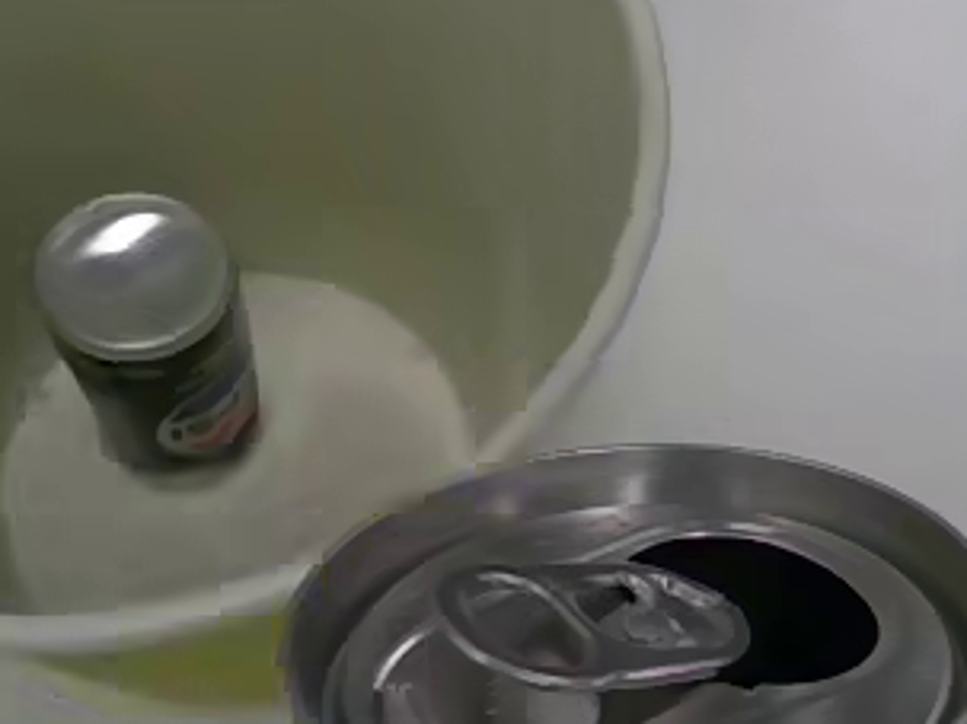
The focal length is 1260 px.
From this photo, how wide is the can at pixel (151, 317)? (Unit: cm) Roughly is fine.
~5 centimetres

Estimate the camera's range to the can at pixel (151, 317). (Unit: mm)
~331 millimetres

